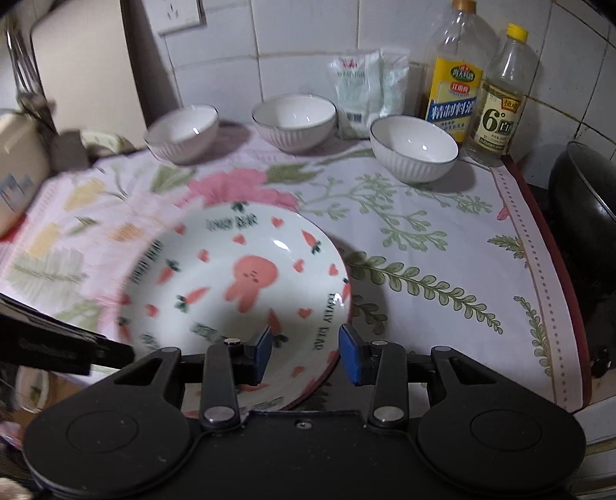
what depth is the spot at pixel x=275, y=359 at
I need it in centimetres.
21 cm
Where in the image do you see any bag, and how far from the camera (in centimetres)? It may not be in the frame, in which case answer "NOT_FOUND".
x=366, y=92, 35 cm
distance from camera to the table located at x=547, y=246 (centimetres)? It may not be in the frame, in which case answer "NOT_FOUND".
29 cm
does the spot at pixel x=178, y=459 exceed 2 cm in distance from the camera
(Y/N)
Y
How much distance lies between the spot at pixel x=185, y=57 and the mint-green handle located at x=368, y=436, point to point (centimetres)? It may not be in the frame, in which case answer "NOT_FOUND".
NOT_FOUND
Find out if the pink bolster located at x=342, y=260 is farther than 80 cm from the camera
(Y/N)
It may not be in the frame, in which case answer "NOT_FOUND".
NOT_FOUND
